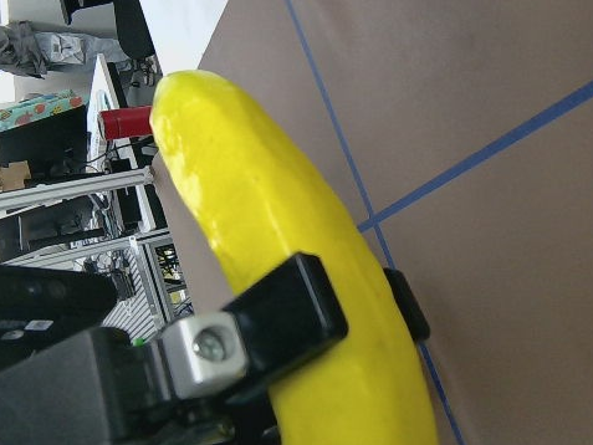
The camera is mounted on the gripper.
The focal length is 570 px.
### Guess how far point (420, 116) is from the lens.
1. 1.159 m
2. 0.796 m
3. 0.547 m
3

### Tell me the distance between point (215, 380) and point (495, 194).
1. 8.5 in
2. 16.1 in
2

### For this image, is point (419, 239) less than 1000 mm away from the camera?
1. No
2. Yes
2

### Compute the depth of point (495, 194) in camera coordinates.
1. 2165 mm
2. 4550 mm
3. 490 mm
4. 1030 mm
3

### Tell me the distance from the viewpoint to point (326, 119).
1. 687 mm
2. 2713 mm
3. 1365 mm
1

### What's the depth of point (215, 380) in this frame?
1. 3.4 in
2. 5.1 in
2

